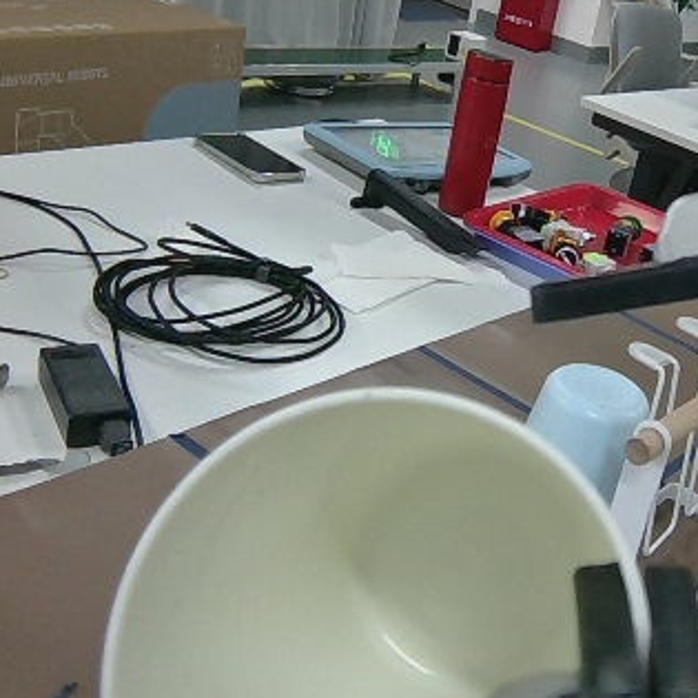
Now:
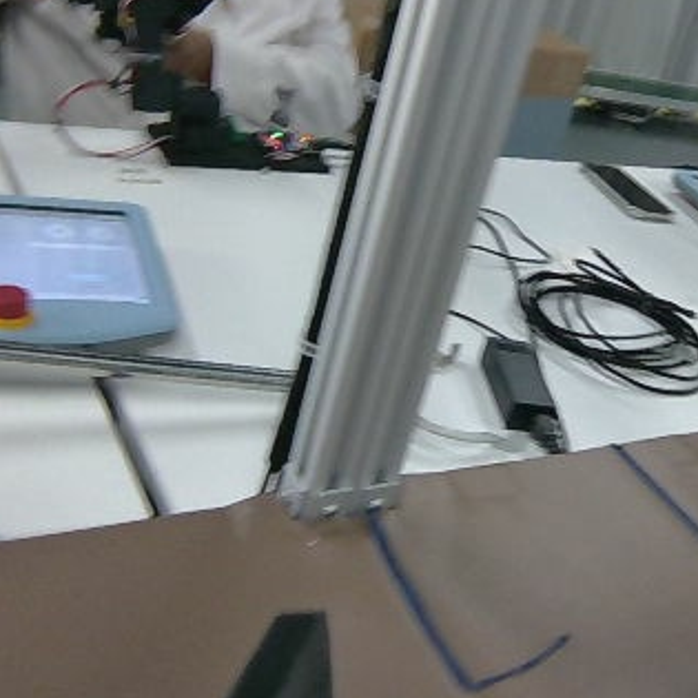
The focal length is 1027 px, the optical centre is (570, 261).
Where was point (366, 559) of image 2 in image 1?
out of view
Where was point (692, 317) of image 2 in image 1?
[312, 273]
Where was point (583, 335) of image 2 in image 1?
[177, 321]
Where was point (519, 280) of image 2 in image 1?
[99, 276]
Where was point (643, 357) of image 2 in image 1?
[252, 329]
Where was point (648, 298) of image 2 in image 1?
[261, 263]
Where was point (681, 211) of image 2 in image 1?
[315, 167]
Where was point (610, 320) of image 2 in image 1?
[212, 297]
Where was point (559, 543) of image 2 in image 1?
[76, 569]
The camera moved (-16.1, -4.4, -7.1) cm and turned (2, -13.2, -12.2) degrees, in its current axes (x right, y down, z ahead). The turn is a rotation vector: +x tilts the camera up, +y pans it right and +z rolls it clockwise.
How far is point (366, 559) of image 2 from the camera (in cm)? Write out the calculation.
Same point in image 1: out of view, so can't triangulate
Depth by eye ~ 60.5 cm
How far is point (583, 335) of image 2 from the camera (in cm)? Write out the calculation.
Same point in image 1: (177, 321)
Lens distortion: small
With the camera's turn undone = (177, 321) rotated by (-2, 13.2, 12.2) degrees = (421, 297)
Parallax in x = 421 - 583 = -162 px
Pixels from centre = 421 - 570 = -149 px
Depth = (focal length * move right - pixels from centre * move ahead) / parallax = (1027 * (-16.1) - (-149) * (-7.1)) / (-162) = (-16534.7 - 1057.9) / (-162) = -17592.6 / (-162) = 108.6 cm
